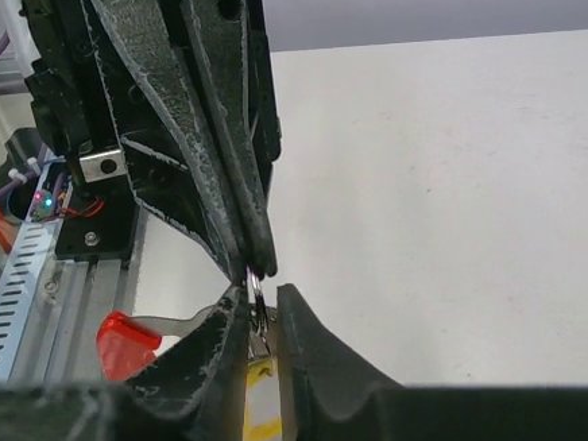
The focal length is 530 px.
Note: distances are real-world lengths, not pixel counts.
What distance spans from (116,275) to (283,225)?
0.156m

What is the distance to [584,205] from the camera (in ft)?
1.626

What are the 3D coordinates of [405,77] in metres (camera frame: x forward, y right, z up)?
(0.658, 0.137, 0.176)

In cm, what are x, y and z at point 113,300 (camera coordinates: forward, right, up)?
(43.4, -15.2, -6.7)

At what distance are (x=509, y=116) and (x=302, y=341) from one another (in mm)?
566

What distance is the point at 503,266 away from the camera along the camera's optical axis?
17.63 inches

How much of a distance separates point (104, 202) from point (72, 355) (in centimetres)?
16.4

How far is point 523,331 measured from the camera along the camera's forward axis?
15.87 inches

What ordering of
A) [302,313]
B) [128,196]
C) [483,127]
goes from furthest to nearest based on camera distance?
[483,127]
[128,196]
[302,313]

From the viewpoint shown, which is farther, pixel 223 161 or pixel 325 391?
pixel 223 161

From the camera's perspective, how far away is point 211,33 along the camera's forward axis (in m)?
0.155

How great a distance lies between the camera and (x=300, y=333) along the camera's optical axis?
0.341 ft

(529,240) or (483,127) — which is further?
(483,127)

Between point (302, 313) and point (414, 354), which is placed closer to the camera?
point (302, 313)

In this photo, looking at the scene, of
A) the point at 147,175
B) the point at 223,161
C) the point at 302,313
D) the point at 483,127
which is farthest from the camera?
the point at 483,127

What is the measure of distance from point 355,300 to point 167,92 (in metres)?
0.310

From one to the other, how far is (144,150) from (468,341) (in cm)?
30.5

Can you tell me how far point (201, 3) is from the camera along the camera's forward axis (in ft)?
0.511

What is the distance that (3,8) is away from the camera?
389 mm

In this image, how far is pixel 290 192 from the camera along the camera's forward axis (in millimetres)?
519

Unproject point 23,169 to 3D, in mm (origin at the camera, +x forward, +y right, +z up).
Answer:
(547, -290, 55)

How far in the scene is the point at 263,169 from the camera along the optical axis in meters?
0.200

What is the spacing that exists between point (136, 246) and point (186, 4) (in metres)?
0.350
